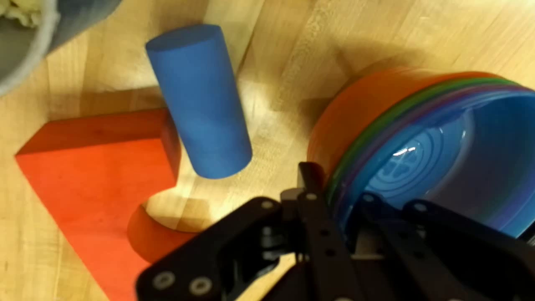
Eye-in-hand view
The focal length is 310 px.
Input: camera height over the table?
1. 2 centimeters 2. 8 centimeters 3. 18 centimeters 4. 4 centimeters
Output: 3. 18 centimeters
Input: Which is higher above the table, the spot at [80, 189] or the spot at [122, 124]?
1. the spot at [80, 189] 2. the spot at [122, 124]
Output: 1. the spot at [80, 189]
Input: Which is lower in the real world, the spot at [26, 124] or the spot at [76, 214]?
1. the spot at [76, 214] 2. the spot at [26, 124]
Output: 2. the spot at [26, 124]
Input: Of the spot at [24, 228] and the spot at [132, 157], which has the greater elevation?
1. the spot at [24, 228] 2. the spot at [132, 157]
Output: 2. the spot at [132, 157]
